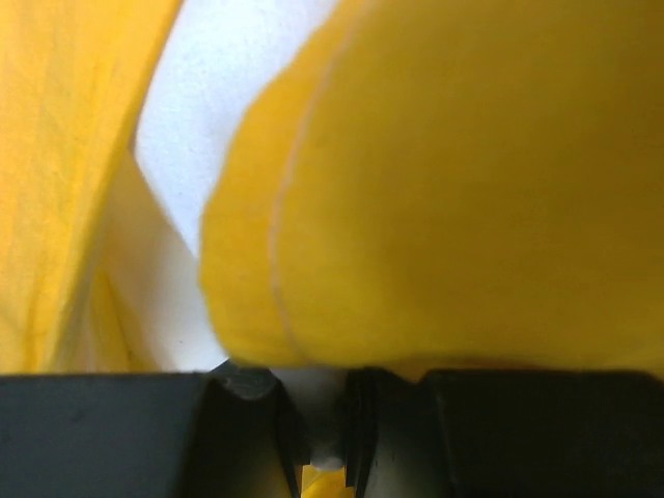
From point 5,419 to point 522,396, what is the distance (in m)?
0.04

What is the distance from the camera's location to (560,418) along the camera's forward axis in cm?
3.1

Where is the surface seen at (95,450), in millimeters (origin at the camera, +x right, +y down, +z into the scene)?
(-18, 15, 29)

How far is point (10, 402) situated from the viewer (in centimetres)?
3.2

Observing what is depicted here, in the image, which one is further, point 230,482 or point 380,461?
point 380,461

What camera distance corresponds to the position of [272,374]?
3.04 inches

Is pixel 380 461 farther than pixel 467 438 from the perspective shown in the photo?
Yes

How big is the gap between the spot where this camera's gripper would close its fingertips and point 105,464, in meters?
0.12

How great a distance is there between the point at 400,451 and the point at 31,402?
0.04 meters

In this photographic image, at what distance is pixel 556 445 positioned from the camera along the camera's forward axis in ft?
0.10

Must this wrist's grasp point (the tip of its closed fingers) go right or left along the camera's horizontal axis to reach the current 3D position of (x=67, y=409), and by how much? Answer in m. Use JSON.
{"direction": "left", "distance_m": 0.018}

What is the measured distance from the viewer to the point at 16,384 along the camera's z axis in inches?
1.31

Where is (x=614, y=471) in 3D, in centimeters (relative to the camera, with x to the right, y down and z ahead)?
(2.0, 1.6, 2.9)

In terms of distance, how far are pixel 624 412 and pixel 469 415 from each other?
12 mm

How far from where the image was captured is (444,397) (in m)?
0.03

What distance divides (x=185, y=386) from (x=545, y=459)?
2.8 cm

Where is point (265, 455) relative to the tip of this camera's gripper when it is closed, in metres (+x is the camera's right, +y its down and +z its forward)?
(-0.005, 0.005, -0.101)

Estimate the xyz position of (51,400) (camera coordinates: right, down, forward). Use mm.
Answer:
(-22, 12, 32)

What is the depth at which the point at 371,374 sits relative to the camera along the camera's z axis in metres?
0.07

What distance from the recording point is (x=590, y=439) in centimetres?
3.0

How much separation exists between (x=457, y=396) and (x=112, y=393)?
0.03m

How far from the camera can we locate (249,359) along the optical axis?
0.08 m
